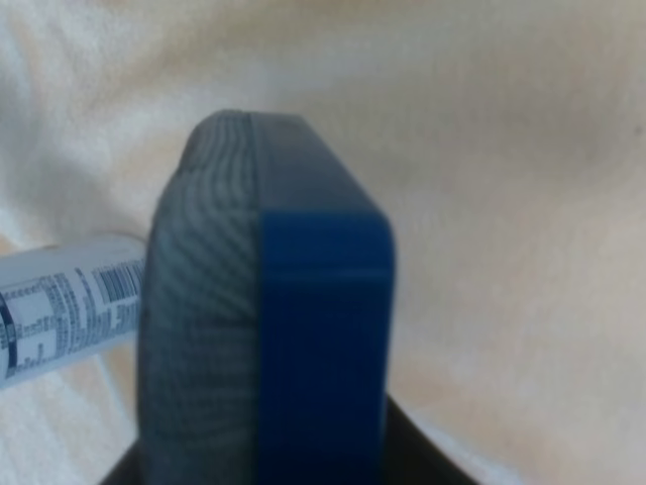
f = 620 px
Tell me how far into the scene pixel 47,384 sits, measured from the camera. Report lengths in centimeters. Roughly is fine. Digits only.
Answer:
34
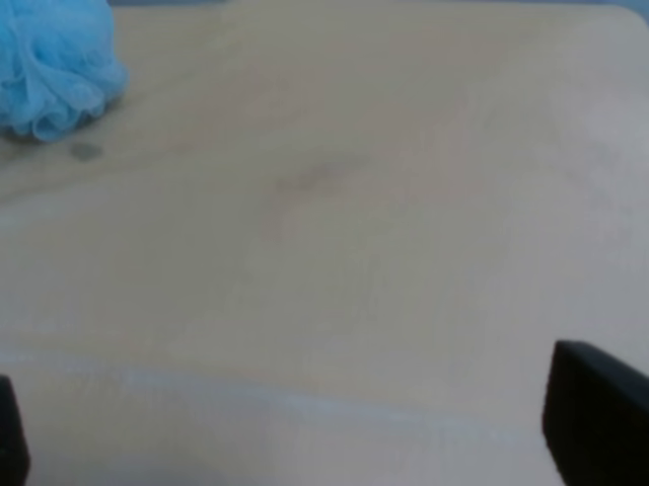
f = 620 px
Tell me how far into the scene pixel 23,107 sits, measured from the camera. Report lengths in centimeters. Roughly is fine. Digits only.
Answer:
44
